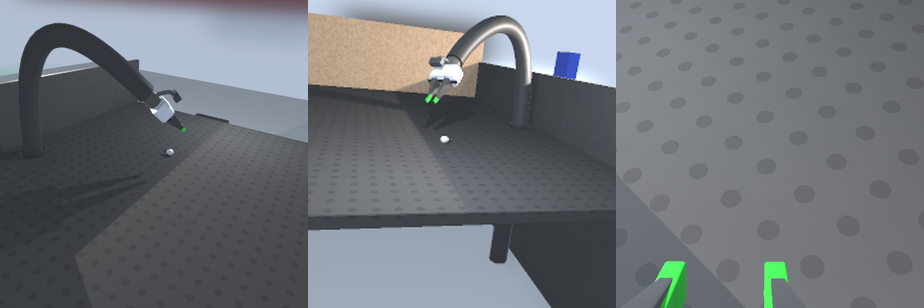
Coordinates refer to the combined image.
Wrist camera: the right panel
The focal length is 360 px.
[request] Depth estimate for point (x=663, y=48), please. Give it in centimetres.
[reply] Depth: 43.3 cm.
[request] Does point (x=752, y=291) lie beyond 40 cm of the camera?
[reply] no
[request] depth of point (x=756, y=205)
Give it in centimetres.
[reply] About 28.8 cm from the camera.
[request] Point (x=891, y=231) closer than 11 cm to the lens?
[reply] no
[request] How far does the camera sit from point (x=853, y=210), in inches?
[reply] The camera is 11.0 in from point (x=853, y=210).
